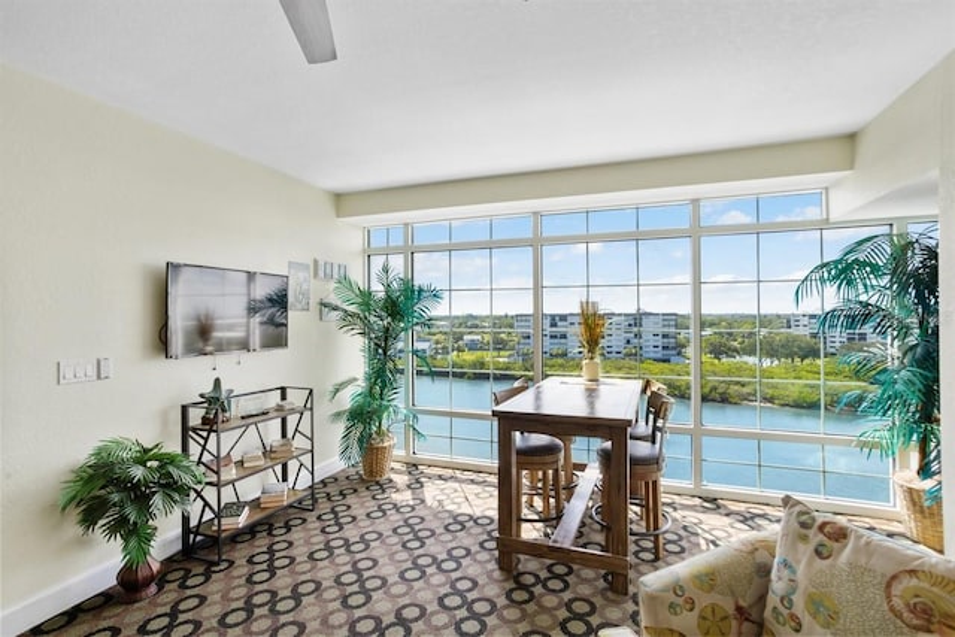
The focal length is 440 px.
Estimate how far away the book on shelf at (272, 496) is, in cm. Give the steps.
Edge pixels: (260, 495), (288, 495)
Real size ≈ 20.2 cm
Apparent size = 288 − 260 = 28 px
Distance from the camera = focal length × real size / apparent size = 440 × 20.2 / 28 = 317.4 cm
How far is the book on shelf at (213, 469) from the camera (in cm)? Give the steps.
Edge pixels: (204, 464), (235, 464)
Real size ≈ 20.5 cm
Apparent size = 235 − 204 = 31 px
Distance from the camera = focal length × real size / apparent size = 440 × 20.5 / 31 = 291.0 cm
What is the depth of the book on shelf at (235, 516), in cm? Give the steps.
Edge pixels: (221, 514), (248, 514)
Real size ≈ 17.9 cm
Apparent size = 248 − 221 = 27 px
Distance from the camera = focal length × real size / apparent size = 440 × 17.9 / 27 = 291.7 cm
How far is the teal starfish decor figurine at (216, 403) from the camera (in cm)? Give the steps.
Edge pixels: (216, 376), (216, 424)
Real size ≈ 30.5 cm
Apparent size = 424 − 376 = 48 px
Distance from the camera = focal length × real size / apparent size = 440 × 30.5 / 48 = 279.6 cm
